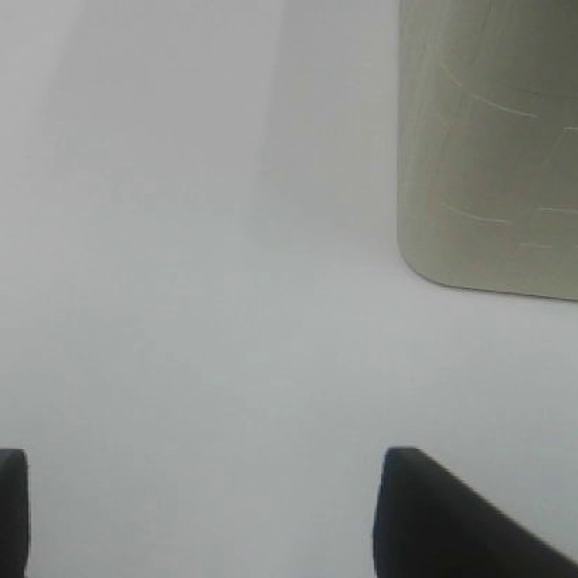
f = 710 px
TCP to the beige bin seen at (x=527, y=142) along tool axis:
8.0 in
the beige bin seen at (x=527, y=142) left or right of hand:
right
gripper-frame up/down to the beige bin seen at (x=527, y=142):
up by 1.3 in
